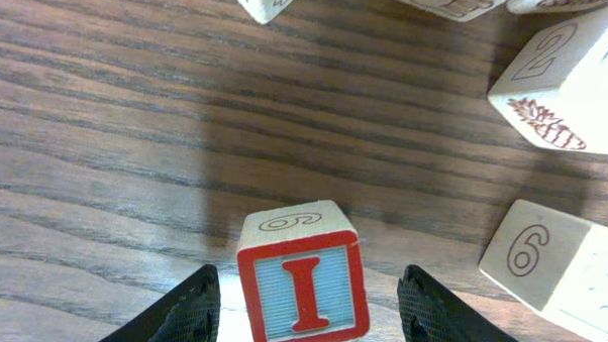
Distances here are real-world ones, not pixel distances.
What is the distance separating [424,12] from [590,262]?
8.6 centimetres

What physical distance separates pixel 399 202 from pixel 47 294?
0.386ft

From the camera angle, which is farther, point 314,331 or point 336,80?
point 336,80

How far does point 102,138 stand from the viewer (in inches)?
3.90

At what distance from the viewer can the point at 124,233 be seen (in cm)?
10.4

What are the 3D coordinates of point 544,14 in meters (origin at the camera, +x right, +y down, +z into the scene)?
(0.079, -0.051, 0.105)

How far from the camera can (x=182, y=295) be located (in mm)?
76

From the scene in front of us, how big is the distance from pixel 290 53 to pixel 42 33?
0.232 feet

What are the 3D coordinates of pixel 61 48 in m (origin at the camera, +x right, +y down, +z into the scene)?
(-0.070, -0.035, 0.094)

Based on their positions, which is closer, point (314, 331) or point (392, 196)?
point (314, 331)

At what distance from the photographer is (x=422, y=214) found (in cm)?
11.3

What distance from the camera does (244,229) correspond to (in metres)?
0.093

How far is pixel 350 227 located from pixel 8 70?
0.347ft

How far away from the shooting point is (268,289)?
0.079 metres

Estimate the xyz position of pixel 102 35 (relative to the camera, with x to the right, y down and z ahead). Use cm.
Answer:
(-5.8, -3.9, 9.5)

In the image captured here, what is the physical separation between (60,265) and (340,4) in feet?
0.393

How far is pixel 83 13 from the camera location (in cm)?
9.3

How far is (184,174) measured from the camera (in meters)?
0.103

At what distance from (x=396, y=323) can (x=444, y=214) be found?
0.142ft

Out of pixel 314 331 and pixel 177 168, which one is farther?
pixel 177 168

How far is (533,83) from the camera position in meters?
0.090
